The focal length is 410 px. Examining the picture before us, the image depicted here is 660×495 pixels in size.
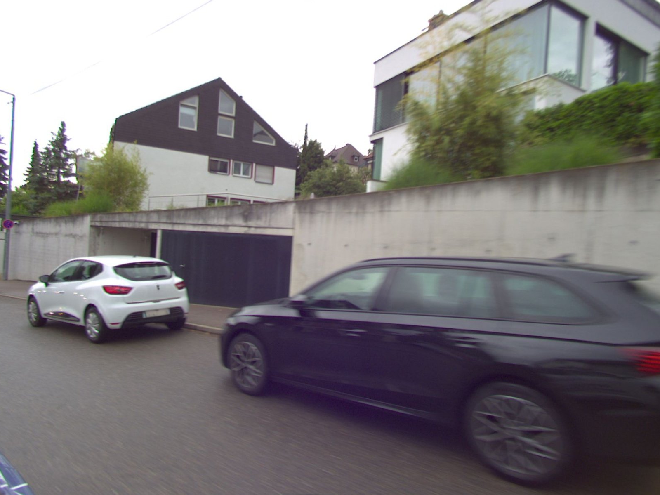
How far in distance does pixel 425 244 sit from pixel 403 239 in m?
0.46

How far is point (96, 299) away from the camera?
660 cm

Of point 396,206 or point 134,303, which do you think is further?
point 396,206

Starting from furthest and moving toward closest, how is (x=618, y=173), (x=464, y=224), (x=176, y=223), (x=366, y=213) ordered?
(x=176, y=223) → (x=366, y=213) → (x=464, y=224) → (x=618, y=173)

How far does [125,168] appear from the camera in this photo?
61.2 feet

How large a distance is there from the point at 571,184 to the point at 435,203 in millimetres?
2146

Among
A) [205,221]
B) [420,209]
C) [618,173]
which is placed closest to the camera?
[618,173]

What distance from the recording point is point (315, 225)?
370 inches

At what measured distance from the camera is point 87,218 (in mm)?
15685

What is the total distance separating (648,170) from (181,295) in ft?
25.0

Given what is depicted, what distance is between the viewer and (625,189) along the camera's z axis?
598cm

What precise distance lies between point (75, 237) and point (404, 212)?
1419cm

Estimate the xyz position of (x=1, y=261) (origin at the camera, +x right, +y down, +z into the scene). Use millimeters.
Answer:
(-17846, 735, 21552)

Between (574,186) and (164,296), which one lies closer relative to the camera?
(574,186)

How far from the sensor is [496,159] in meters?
8.94

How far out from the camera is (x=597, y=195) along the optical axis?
616 cm

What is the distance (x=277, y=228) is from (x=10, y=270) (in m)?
16.6

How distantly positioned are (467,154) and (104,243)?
13812 millimetres

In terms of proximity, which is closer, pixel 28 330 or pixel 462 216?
pixel 462 216

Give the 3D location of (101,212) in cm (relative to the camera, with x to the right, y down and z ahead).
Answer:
(-988, -147, 1734)

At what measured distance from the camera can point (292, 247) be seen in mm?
9861

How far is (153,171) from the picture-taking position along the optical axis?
2527cm

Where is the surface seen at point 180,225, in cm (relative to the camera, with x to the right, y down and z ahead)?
(-458, -67, 1240)
